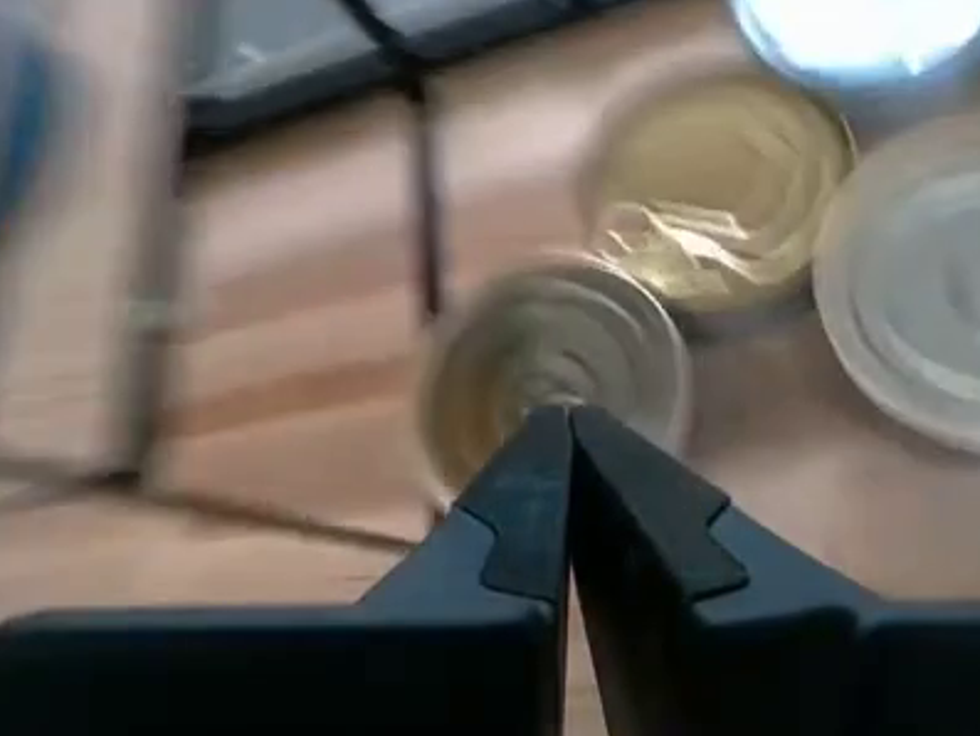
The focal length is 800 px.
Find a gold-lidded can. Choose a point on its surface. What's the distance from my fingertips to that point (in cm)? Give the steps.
Where the fingertips would meet: pixel (576, 434), depth ≈ 10.9 cm
Gold-lidded can: pixel (564, 337), depth ≈ 23.8 cm
Forward = object depth − fingertip depth = 23.8 − 10.9 = 12.9 cm
Right of the fingertips ≈ 0.9 cm
Down from the fingertips ≈ -0.7 cm
Straight-line distance = √(forward² + right² + down²) = √(12.9² + 0.9² + (-0.7)²) = 13.0 cm
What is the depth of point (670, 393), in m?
0.22
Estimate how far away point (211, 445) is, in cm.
32.9
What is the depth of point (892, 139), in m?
0.23
